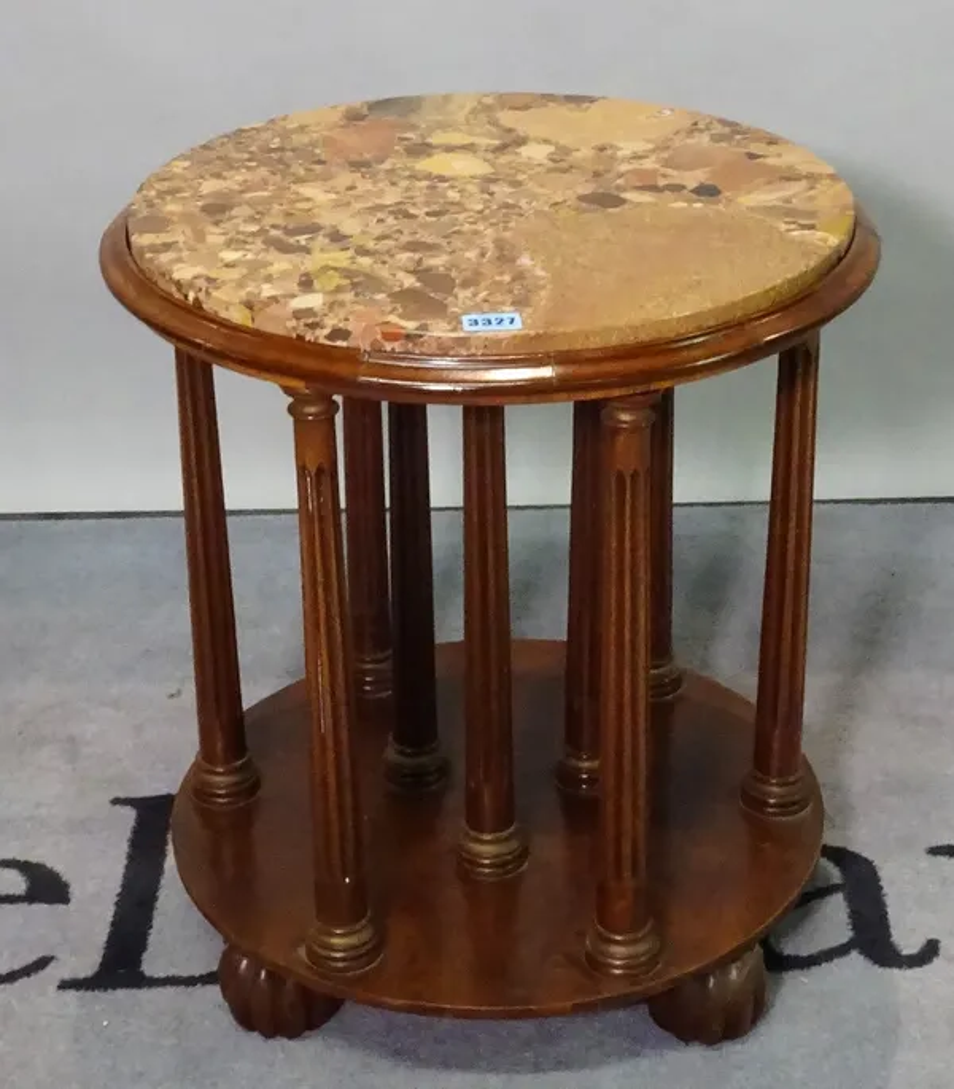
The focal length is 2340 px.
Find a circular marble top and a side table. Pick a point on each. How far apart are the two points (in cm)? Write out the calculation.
Circular marble top: pixel (490, 221), depth ≈ 160.0 cm
Side table: pixel (490, 730), depth ≈ 168.9 cm
Gap in the image plane ≈ 35.4 cm
Depth gap = 168.9 - 160.0 = 8.9 cm
Total distance = sqrt(gap in the image plane^2 + depth gap^2) = sqrt(35.4^2 + 8.9^2) = 36.5 cm
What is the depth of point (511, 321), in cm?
144.8
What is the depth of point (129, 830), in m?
1.974
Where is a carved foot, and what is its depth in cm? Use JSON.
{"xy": [714, 1002], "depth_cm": 172.1}
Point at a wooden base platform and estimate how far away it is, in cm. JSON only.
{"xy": [522, 908], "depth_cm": 175.0}
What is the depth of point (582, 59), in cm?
223.9
